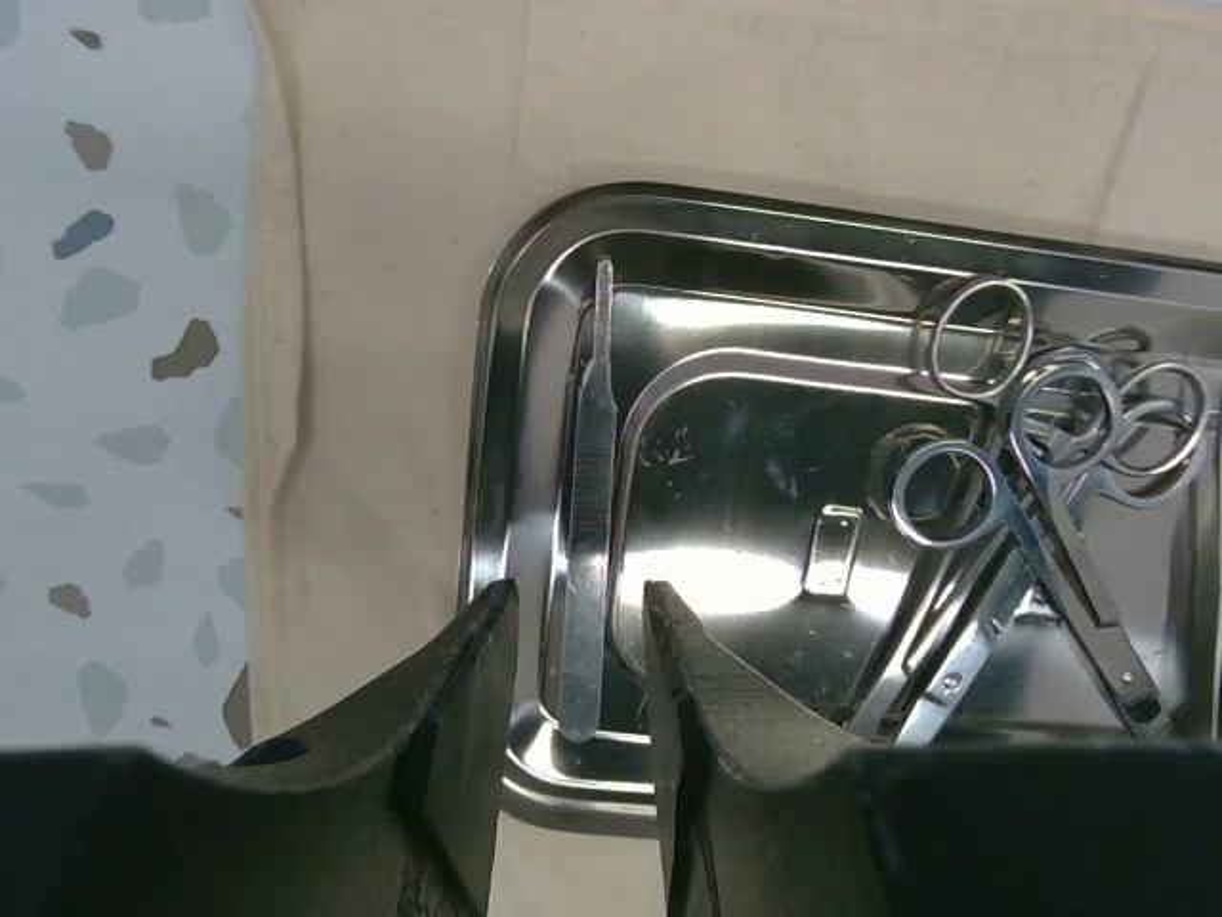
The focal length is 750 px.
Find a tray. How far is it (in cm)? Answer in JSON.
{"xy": [760, 335], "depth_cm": 17.7}
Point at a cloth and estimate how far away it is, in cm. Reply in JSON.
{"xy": [422, 123], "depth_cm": 16.3}
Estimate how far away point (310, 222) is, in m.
0.166
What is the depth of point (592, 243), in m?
0.168
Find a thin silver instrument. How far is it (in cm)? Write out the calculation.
Location: (579, 711)
Opposite edges: (576, 742), (607, 261)
Apparent span = √((607 - 576)² + (742 - 261)²) = 482 px
Physical span ≈ 12.6 cm
Depth = focal length · physical span / apparent span = 750 · 12.6 / 482 = 19.6 cm
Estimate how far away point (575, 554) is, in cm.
18.9
